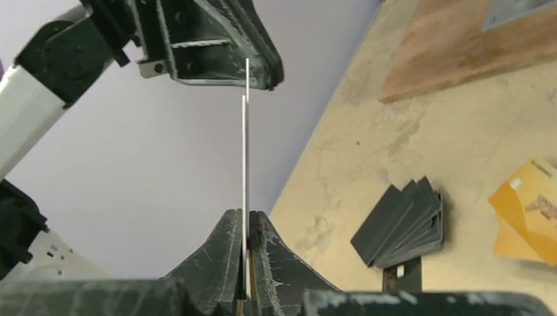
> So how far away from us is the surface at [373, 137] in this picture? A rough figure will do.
Roughly 64 centimetres.
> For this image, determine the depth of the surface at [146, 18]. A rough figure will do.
Roughly 26 centimetres.
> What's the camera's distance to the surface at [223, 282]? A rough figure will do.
Roughly 8 centimetres.
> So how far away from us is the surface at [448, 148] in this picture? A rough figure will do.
Roughly 49 centimetres.
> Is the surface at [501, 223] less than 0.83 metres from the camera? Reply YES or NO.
YES.
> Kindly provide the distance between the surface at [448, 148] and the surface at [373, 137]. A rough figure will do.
Roughly 16 centimetres.
